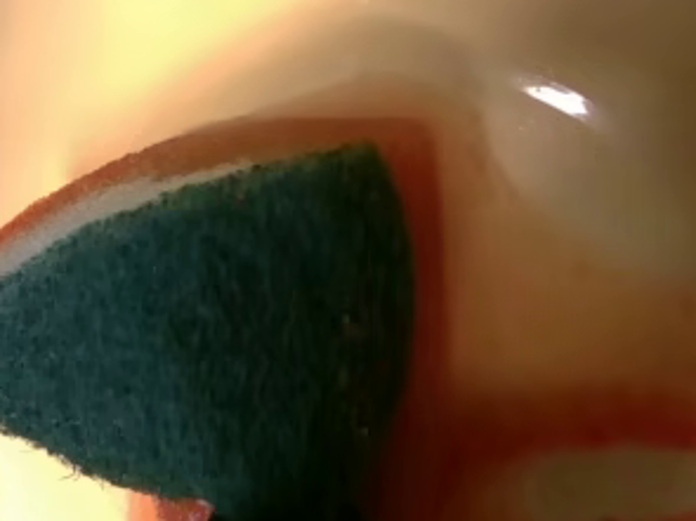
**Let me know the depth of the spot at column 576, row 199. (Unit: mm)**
~81 mm

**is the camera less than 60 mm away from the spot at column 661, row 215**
No

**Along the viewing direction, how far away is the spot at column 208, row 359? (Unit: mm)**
~74 mm

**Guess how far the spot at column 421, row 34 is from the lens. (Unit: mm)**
~82 mm

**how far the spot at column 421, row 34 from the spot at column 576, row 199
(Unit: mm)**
~24 mm

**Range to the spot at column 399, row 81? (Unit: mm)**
~84 mm

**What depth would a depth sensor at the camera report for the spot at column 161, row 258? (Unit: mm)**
~72 mm

